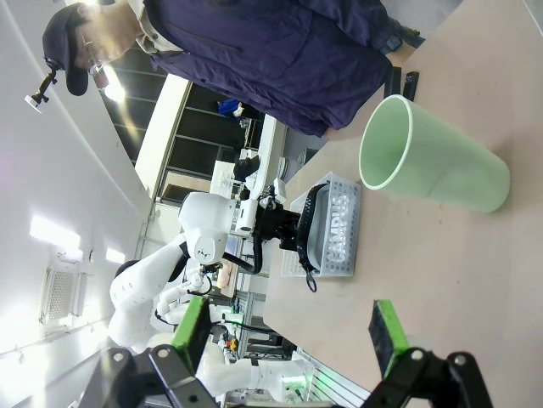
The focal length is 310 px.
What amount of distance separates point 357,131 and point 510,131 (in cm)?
45.2

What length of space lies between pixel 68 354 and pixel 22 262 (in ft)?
4.713

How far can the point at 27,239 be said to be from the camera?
6.418 feet

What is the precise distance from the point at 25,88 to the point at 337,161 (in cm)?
233.7

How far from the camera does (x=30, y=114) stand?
179.2cm

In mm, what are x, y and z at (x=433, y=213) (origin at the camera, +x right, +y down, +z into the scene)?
(224, 4, 387)

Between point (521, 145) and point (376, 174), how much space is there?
17.4 centimetres

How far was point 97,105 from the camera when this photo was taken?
2.980 metres

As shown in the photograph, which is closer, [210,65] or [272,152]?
[210,65]

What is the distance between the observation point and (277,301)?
1086 mm

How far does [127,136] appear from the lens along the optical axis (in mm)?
5019

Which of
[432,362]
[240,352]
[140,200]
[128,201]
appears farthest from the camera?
[140,200]

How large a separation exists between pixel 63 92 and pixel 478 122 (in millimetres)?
3018

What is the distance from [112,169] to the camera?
3809 mm

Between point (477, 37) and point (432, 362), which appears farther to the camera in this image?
point (477, 37)

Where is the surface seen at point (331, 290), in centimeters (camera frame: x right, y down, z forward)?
(13.2, 17.8, 66.9)

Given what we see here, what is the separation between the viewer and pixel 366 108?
2.199 feet

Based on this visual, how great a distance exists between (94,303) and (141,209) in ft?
7.873

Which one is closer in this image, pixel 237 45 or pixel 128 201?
pixel 237 45

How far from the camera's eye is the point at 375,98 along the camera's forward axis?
2.080 feet

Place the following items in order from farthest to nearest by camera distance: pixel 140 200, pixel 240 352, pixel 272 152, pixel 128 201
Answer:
pixel 140 200 > pixel 128 201 > pixel 240 352 > pixel 272 152

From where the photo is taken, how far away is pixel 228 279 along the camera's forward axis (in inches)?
99.97

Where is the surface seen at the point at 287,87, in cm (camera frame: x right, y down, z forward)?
(3.5, -29.4, 68.8)
